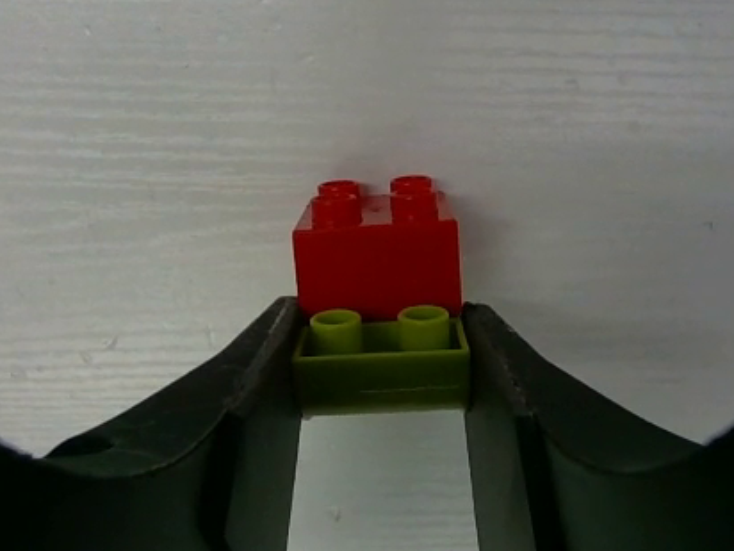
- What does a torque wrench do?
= It tightens a bolt or nut to a chosen amount of turning force.
- Can you measure the lime green lego at (382, 373) to the red lego at (378, 248) in mm? Number only.
= 24
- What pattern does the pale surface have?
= Faint, wood-like grain lines
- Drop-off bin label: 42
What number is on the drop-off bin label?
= The drop-off bin label is 42.
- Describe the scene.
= Two dark gripper fingers reach in from the bottom of the view and close around a lime green toy brick. A red toy brick with round studs is right behind it. The background is a pale surface with faint wood-like grain.
- Which one is more in the foreground, pixel (177, 491) or the red lego at (378, 248)?
= pixel (177, 491)
